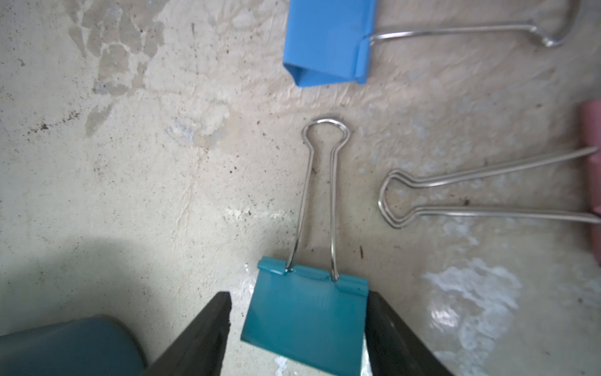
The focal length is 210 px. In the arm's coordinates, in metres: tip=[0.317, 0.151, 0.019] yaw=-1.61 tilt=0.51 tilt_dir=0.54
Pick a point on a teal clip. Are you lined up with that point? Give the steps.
Teal clip: pixel (305, 318)
Where the gripper would land: (298, 306)
Gap right in the picture ~ 0.005 m
Gap up in the picture ~ 0.000 m
Picture right, in the arm's axes = (cos(yaw), sin(yaw)) = (cos(-1.61), sin(-1.61)) = (-0.039, -0.999)
Picture up, in the arm's axes = (-sin(yaw), cos(yaw)) = (0.999, -0.039)
Move = gap right * picture right + gap up * picture up = 0.005 * (-0.039, -0.999) + 0.000 * (0.999, -0.039) = (0.000, -0.005) m
New position = tip + move = (0.317, 0.151) + (0.000, -0.005) = (0.317, 0.146) m
Length of the move = sqrt(0.000**2 + (-0.005)**2) = 0.005 m
Lined up (within 0.02 m)? 0.005 < 0.02, so yes
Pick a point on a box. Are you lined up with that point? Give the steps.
Box: pixel (65, 345)
Where the gripper would land: (298, 306)
Gap right in the picture ~ -0.141 m
Gap up in the picture ~ -0.040 m
Picture right, in the arm's axes = (cos(yaw), sin(yaw)) = (cos(-1.61), sin(-1.61)) = (-0.039, -0.999)
Picture up, in the arm's axes = (-sin(yaw), cos(yaw)) = (0.999, -0.039)
Move = gap right * picture right + gap up * picture up = -0.141 * (-0.039, -0.999) + (-0.040) * (0.999, -0.039) = (-0.034, 0.142) m
New position = tip + move = (0.317, 0.151) + (-0.034, 0.142) = (0.283, 0.293) m
Length of the move = sqrt((-0.034)**2 + 0.142**2) = 0.146 m
Lined up (within 0.02 m)? 0.146 >= 0.02, so no
